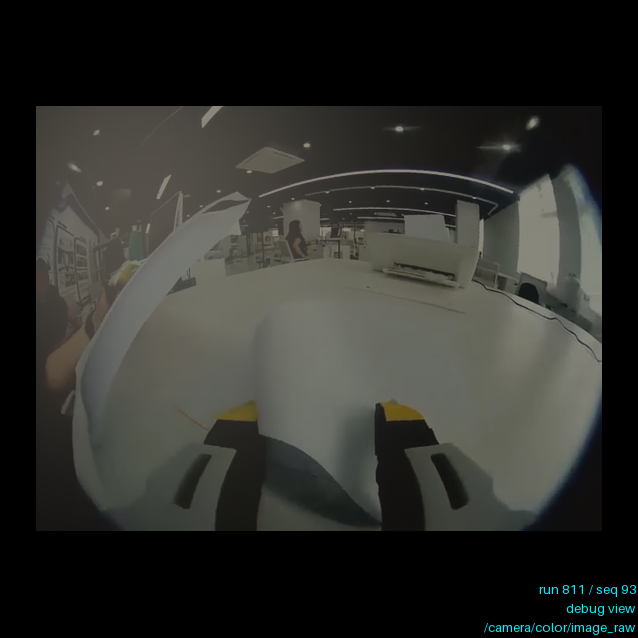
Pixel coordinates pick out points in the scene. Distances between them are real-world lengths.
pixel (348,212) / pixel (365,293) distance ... 590.1 centimetres
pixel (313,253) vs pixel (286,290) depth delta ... 301.9 centimetres
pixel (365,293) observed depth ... 38.2 centimetres
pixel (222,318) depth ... 27.0 centimetres
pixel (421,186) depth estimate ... 341.9 centimetres
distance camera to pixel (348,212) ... 515.7 centimetres
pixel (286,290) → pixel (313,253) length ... 326.1 centimetres
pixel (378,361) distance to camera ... 17.1 centimetres
